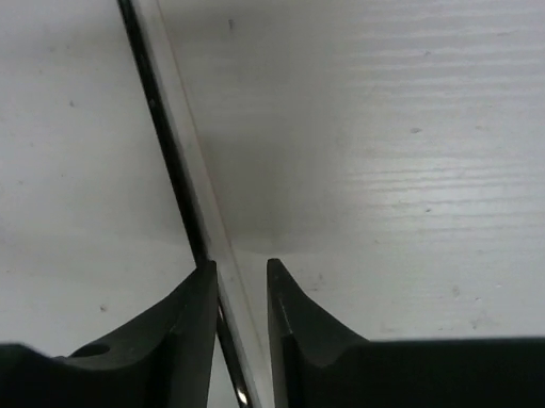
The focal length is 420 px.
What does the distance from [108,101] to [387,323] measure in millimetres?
132

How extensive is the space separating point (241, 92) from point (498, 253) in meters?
0.10

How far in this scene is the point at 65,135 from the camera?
0.14 metres

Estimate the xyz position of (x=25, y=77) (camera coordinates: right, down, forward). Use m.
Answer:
(-0.081, -0.042, 0.135)

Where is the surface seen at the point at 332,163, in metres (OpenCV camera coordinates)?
(0.019, -0.013, 0.139)

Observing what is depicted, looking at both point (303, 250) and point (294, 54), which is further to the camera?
point (303, 250)

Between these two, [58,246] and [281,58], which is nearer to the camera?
[281,58]

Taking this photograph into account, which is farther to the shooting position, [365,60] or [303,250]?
[303,250]

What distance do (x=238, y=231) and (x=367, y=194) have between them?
0.05 metres

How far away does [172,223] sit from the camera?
0.16 metres

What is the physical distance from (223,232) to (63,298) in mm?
85

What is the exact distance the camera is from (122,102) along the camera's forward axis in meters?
0.14

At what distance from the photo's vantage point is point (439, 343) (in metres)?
0.03

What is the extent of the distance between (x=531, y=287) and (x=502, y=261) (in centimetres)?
1.6

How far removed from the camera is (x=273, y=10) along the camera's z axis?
11.9 cm

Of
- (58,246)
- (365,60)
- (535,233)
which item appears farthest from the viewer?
(58,246)

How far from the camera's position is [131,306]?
17.9 cm

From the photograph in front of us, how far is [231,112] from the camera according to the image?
0.13 m

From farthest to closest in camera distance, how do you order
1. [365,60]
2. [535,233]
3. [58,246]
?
1. [58,246]
2. [535,233]
3. [365,60]

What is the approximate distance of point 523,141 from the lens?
12.9cm

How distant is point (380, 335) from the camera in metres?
0.17

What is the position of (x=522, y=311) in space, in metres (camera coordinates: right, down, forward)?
(0.093, 0.040, 0.158)

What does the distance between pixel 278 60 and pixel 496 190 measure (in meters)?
0.08
